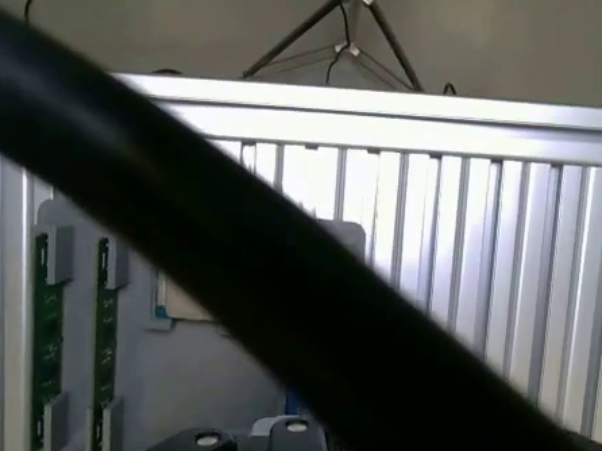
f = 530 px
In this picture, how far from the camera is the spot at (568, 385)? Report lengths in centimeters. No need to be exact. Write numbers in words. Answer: thirty-four centimetres
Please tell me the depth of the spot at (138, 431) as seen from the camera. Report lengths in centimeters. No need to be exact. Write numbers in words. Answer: thirty-four centimetres
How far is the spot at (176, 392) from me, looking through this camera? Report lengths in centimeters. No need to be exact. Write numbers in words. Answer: thirty-four centimetres
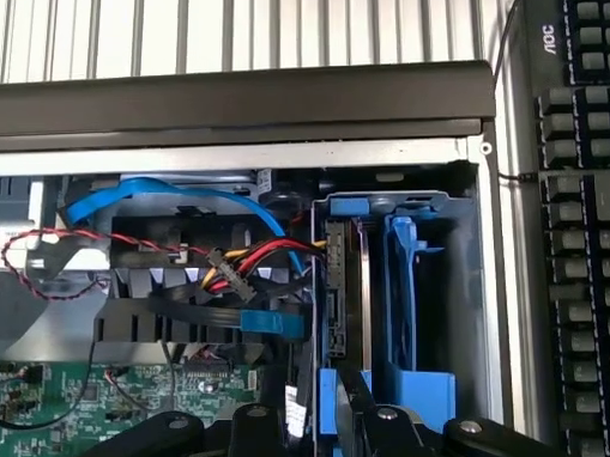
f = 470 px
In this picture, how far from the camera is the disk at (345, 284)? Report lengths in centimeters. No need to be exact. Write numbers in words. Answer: twenty-one centimetres
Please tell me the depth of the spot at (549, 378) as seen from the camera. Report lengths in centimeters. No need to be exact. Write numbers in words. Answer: thirty-three centimetres
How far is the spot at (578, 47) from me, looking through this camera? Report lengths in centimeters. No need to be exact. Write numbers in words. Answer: thirty-six centimetres
